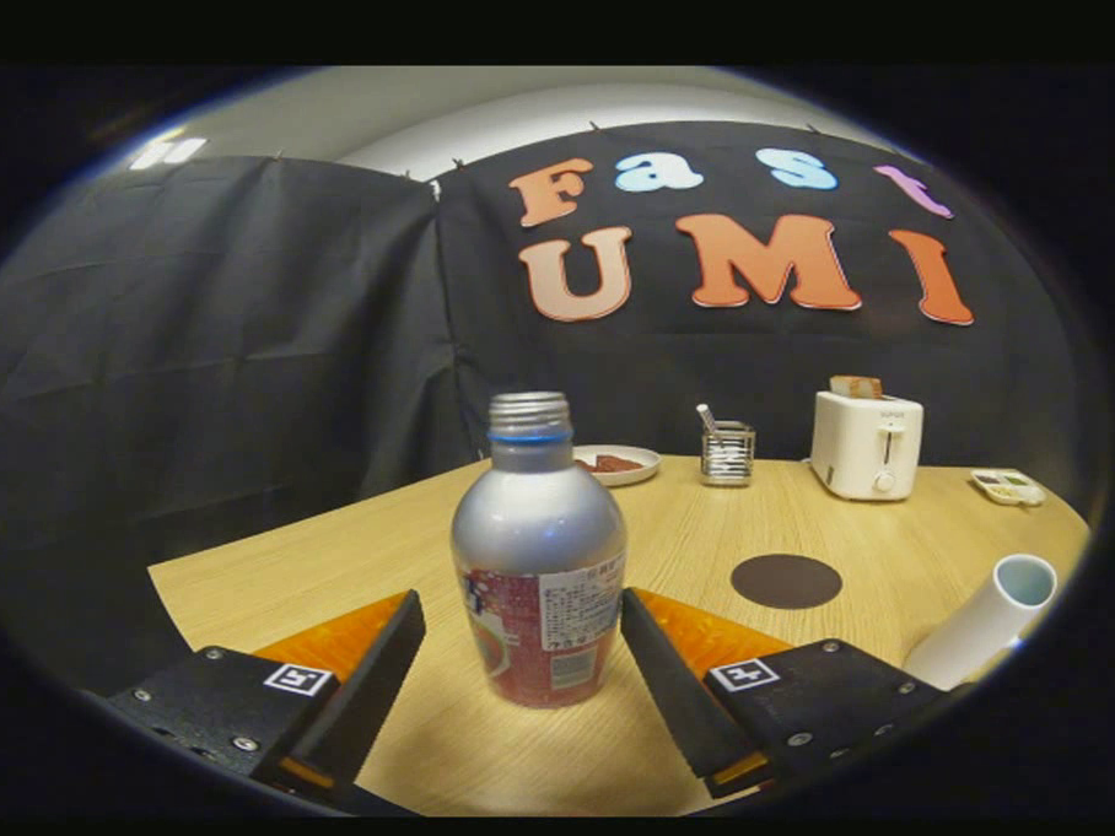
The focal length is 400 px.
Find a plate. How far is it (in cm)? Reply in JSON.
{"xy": [588, 452], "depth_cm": 85.0}
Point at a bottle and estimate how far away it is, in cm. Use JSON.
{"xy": [539, 519], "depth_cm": 14.1}
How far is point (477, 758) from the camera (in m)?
0.14
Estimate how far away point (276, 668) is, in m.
0.07
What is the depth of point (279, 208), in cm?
81.1
